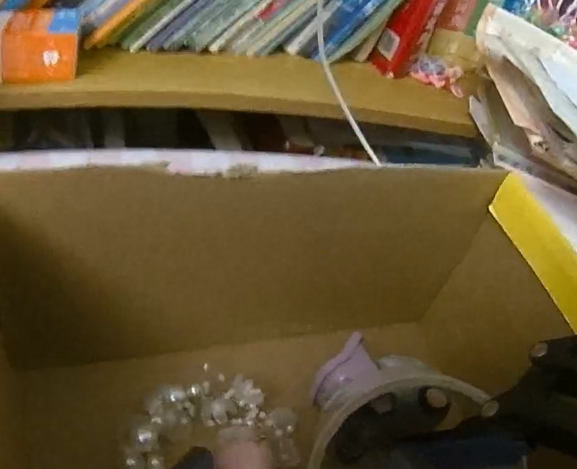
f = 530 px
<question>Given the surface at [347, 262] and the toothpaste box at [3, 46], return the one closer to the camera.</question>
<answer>The surface at [347, 262].</answer>
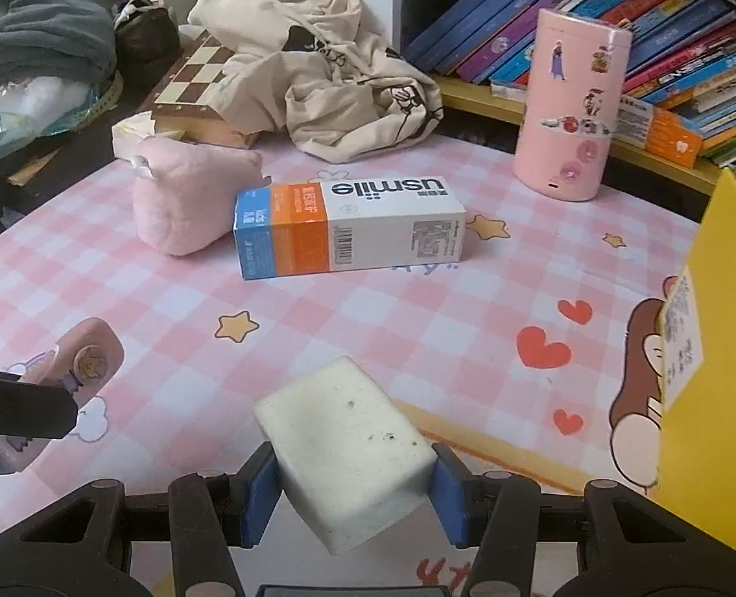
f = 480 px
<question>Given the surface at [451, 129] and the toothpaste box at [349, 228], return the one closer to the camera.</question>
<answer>The toothpaste box at [349, 228].</answer>
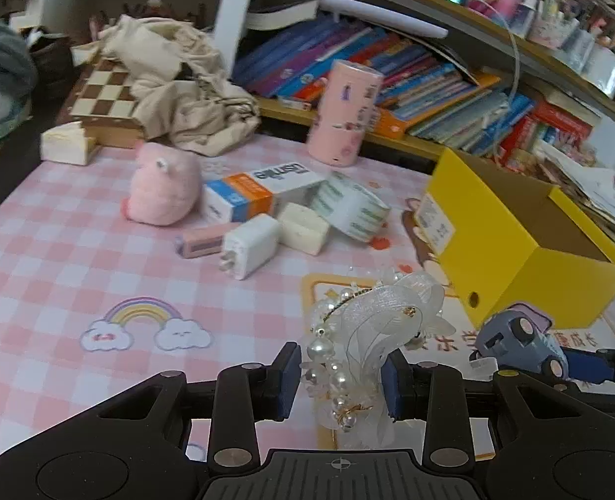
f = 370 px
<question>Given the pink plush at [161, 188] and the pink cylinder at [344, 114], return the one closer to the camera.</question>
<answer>The pink plush.</answer>
